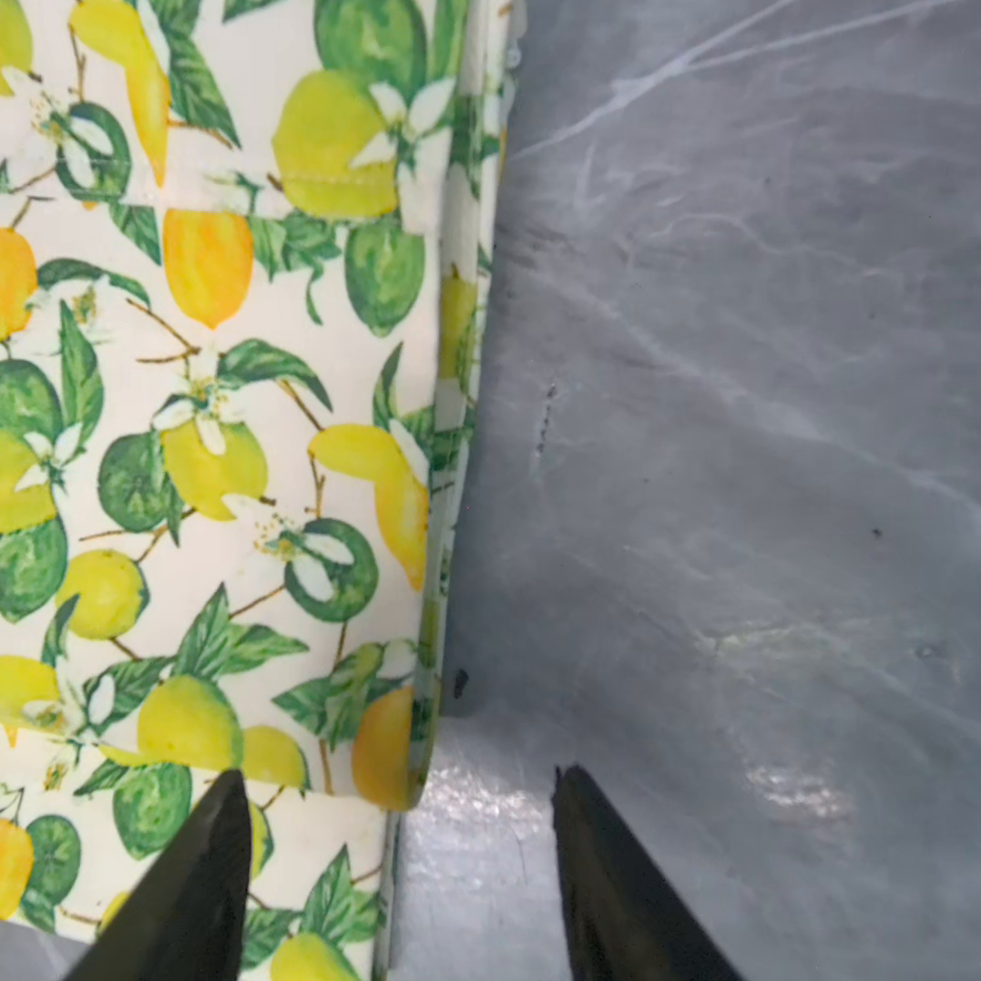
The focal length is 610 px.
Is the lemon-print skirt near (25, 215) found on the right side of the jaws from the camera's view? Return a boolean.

false

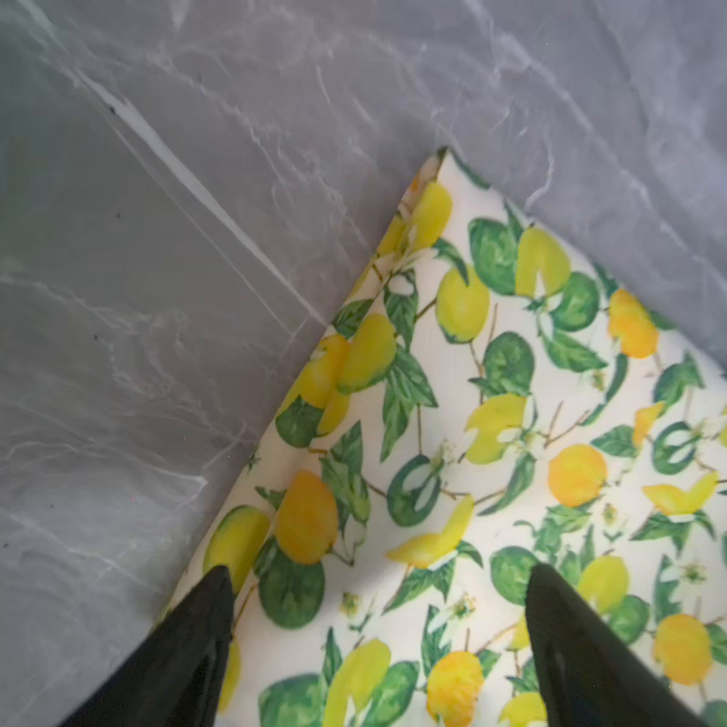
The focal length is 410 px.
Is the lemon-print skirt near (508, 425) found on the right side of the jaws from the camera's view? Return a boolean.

true

